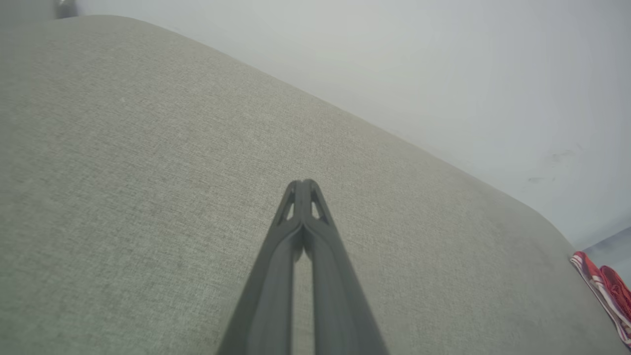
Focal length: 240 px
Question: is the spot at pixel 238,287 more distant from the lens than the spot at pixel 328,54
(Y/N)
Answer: N.

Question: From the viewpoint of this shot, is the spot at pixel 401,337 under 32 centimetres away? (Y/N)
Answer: Y.

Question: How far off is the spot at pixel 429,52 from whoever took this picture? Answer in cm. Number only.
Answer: 56.9

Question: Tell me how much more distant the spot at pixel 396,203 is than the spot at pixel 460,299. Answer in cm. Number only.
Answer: 6.1

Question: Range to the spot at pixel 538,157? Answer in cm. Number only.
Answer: 70.2

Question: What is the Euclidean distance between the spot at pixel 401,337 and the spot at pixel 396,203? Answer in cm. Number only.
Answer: 14.8

